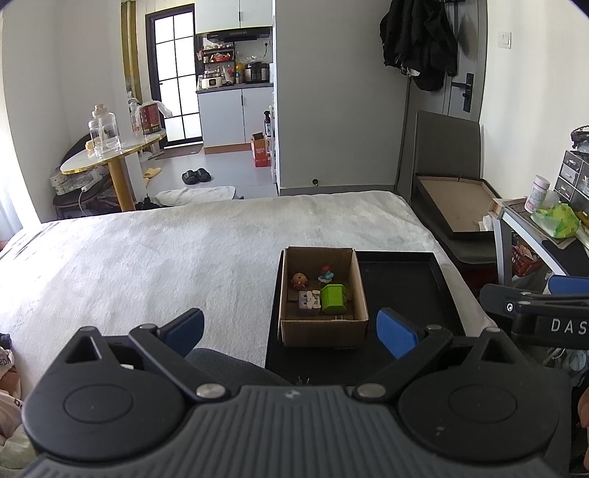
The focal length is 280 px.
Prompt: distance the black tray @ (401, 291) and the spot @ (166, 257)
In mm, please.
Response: 638

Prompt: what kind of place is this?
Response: It's a room in a home, with a kitchen area visible at the back.

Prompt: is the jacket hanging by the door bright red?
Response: No, it's black.

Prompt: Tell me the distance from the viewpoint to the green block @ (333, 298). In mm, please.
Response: 534

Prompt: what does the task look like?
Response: Probably picking up or sorting small objects in a box.

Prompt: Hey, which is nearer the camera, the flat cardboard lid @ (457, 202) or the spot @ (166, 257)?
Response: spot @ (166, 257)

